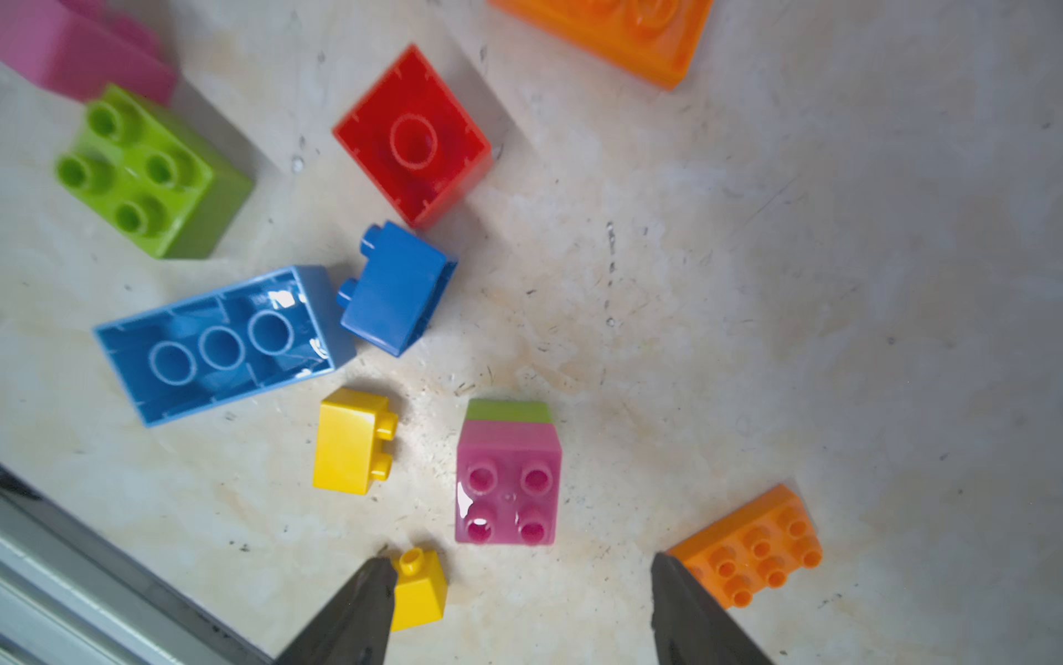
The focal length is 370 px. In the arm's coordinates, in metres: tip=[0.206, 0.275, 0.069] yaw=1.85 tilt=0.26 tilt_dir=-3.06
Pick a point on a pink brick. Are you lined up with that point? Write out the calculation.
Pink brick: pixel (507, 453)
Going straight down, the gripper lands at: (523, 519)
Offset right in the image ~ -0.005 m
Offset up in the image ~ 0.019 m
Image right, in the arm's axes = (cos(yaw), sin(yaw)) = (cos(1.85), sin(1.85)) = (-0.276, 0.961)
Image up, in the arm's axes = (-sin(yaw), cos(yaw)) = (-0.961, -0.276)
Move = offset right * image right + offset up * image up = -0.005 * (-0.276, 0.961) + 0.019 * (-0.961, -0.276) = (-0.017, -0.010) m
Target = tip + move = (0.206, 0.275) + (-0.017, -0.010) = (0.189, 0.265) m
Distance to move = sqrt((-0.017)**2 + (-0.010)**2) = 0.01972 m
Lined up (within 0.02 m)? 0.01972 < 0.02, so yes
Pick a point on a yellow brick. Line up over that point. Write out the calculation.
Yellow brick: pixel (360, 423)
Going straight down, the gripper lands at: (523, 519)
Offset right in the image ~ -0.056 m
Offset up in the image ~ 0.020 m
Image right, in the arm's axes = (cos(yaw), sin(yaw)) = (cos(1.85), sin(1.85)) = (-0.276, 0.961)
Image up, in the arm's axes = (-sin(yaw), cos(yaw)) = (-0.961, -0.276)
Move = offset right * image right + offset up * image up = -0.056 * (-0.276, 0.961) + 0.020 * (-0.961, -0.276) = (-0.004, -0.059) m
Target = tip + move = (0.206, 0.275) + (-0.004, -0.059) = (0.202, 0.216) m
Distance to move = sqrt((-0.004)**2 + (-0.059)**2) = 0.059 m
Lined up already (within 0.02 m)? 0.059 >= 0.02, so no
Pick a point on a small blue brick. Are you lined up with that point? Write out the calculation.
Small blue brick: pixel (389, 301)
Going straight down, the gripper lands at: (523, 519)
Offset right in the image ~ -0.038 m
Offset up in the image ~ 0.060 m
Image right, in the arm's axes = (cos(yaw), sin(yaw)) = (cos(1.85), sin(1.85)) = (-0.276, 0.961)
Image up, in the arm's axes = (-sin(yaw), cos(yaw)) = (-0.961, -0.276)
Move = offset right * image right + offset up * image up = -0.038 * (-0.276, 0.961) + 0.060 * (-0.961, -0.276) = (-0.047, -0.053) m
Target = tip + move = (0.206, 0.275) + (-0.047, -0.053) = (0.159, 0.222) m
Distance to move = sqrt((-0.047)**2 + (-0.053)**2) = 0.071 m
Lined up (within 0.02 m)? 0.071 >= 0.02, so no
